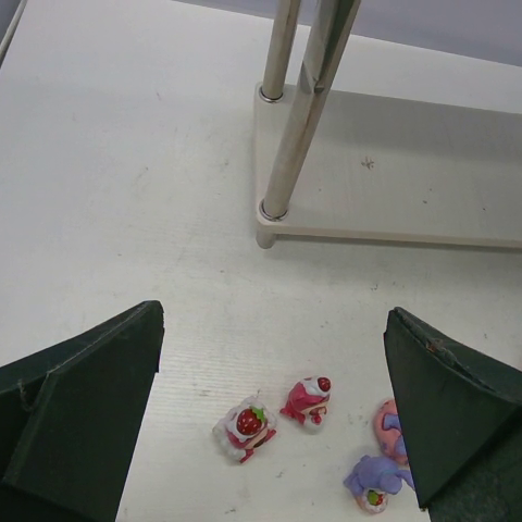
Input: Which way should the gripper drift, right or left, to steer clear of the purple bunny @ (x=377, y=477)?
Options: right | left
Output: left
Input: Gripper yanks the purple bunny sideways, camera view: which way does it go, right or left?
Options: left | right
Output: left
